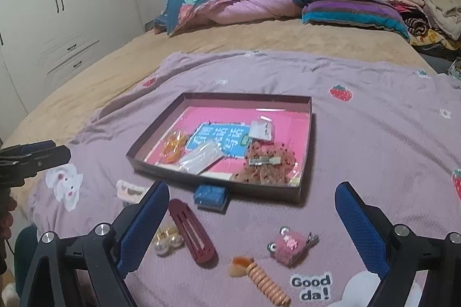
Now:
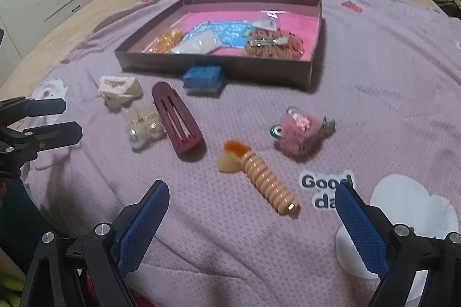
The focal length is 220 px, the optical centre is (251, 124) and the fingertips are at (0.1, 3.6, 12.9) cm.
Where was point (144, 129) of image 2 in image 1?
[166, 241]
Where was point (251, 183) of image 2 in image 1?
[255, 285]
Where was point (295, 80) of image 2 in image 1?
[287, 198]
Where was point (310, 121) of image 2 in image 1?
[297, 241]
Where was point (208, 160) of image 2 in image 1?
[221, 267]
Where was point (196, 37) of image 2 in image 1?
[199, 147]
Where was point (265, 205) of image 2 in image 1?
[265, 299]
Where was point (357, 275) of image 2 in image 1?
out of view
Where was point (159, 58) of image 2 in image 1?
[170, 173]
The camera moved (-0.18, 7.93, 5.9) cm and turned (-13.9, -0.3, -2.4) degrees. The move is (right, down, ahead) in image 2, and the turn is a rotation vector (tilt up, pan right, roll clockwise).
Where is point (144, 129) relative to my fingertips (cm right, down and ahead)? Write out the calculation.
Match in image 1: (166, 241)
Lens distortion: too large to triangulate
Depth: about 20.9 cm
Right of the camera: about -11.1 cm
Down from the camera: about 0.5 cm
From the fingertips = (right, down, depth) - fingertips = (-11.1, 0.5, 20.9) - (0.1, 3.6, 12.9) = (-11.2, -3.1, 8.0) cm
Would the fingertips close on that exact spot? no
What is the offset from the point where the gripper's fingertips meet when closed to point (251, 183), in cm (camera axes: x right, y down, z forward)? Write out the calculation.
Match in image 1: (255, 285)
Lens distortion: too large to triangulate
Depth: about 17.9 cm
Right of the camera = (x - centre x) * depth / focal length = (251 - 251) * 17.9 / 220 = 0.0 cm
Down from the camera = (y - centre y) * depth / focal length = (183 - 124) * 17.9 / 220 = 4.8 cm
From the fingertips = (right, down, depth) - fingertips = (0.0, 4.8, 17.9) - (0.1, 3.6, 12.9) = (-0.1, 1.2, 5.0) cm
Would the fingertips close on that exact spot? no
